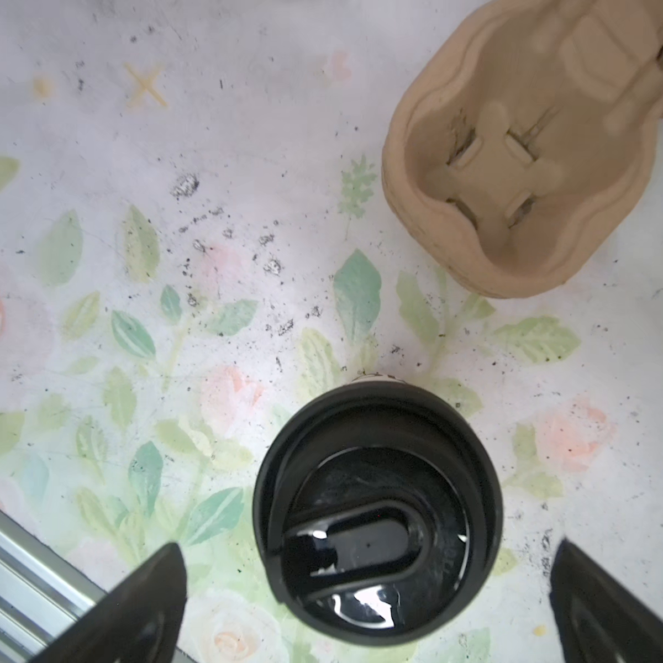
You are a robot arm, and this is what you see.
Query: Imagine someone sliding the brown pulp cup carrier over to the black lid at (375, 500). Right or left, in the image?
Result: left
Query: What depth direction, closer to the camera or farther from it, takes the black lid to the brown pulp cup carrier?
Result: farther
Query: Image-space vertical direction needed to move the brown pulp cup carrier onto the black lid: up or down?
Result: down
